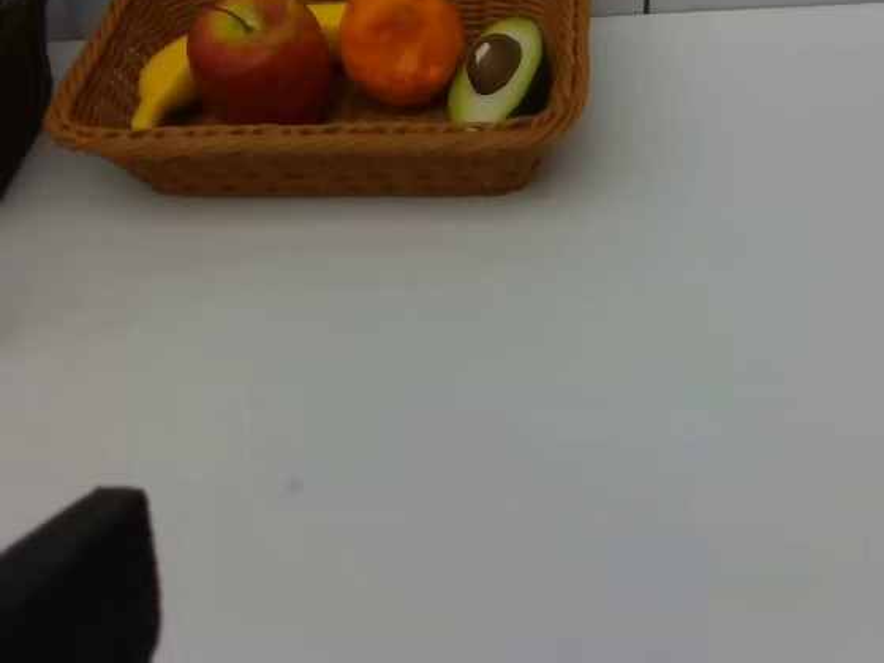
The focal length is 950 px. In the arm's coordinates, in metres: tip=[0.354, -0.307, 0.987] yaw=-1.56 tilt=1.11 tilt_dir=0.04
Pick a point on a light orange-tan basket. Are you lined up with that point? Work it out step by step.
Light orange-tan basket: pixel (317, 165)
Spot straight below the gripper: below the picture
Offset right in the picture ≈ -0.117 m
Offset up in the picture ≈ 0.338 m
Picture right, in the arm's axes = (cos(yaw), sin(yaw)) = (cos(-1.56), sin(-1.56)) = (0.011, -1.000)
Picture up, in the arm's axes = (-sin(yaw), cos(yaw)) = (1.000, 0.011)
Move = offset right × picture right + offset up × picture up = -0.117 × (0.011, -1.000) + 0.338 × (1.000, 0.011) = (0.337, 0.121) m
New position = tip + move = (0.354, -0.307) + (0.337, 0.121) = (0.691, -0.186) m
Length of the move = √(0.337² + 0.121²) = 0.358 m
Lined up (within 0.02 m)? 0.358 ≥ 0.02, so no
